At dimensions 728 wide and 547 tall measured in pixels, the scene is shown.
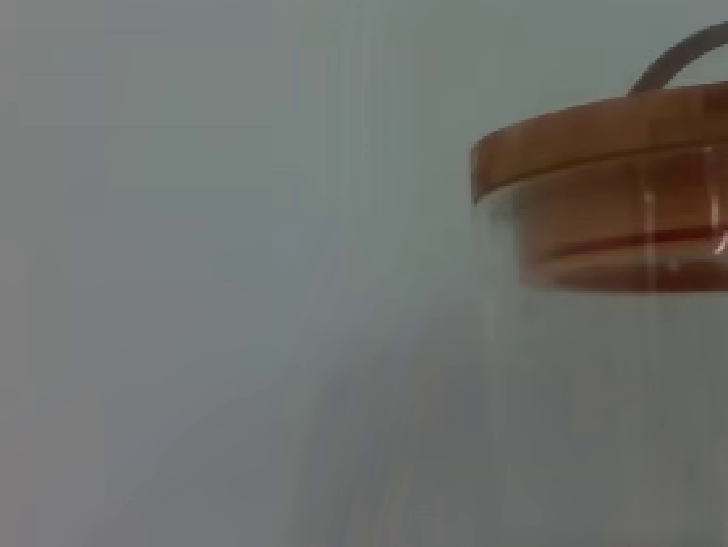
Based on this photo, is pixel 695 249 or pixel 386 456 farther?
pixel 386 456

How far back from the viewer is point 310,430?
0.492 metres

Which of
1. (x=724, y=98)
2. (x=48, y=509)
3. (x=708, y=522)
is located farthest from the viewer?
(x=48, y=509)

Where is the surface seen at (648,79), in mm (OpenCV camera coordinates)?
(93, -64, 518)

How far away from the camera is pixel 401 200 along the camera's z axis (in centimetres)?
50.4

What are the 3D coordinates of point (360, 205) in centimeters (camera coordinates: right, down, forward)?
(-0.1, -2.1, 50.1)

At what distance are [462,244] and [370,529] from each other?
93 millimetres

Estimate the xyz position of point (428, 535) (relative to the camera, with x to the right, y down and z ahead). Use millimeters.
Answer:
(20, 80, 496)

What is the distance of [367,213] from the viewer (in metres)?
0.501

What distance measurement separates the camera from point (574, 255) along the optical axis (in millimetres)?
369

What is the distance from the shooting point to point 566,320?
397 millimetres

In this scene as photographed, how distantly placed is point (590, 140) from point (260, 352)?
170 mm

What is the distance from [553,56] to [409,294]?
0.092m

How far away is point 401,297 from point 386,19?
9.0cm

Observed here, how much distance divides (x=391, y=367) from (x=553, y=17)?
0.127m

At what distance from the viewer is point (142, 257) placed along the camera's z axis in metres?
0.488

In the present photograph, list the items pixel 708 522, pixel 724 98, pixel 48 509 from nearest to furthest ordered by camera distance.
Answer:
1. pixel 724 98
2. pixel 708 522
3. pixel 48 509

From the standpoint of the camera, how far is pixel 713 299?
0.373 meters

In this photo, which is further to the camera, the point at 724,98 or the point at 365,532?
the point at 365,532

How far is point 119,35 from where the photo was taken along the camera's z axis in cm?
49.4

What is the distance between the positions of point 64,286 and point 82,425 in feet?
0.137

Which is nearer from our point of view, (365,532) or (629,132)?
(629,132)

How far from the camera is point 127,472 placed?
0.481 meters
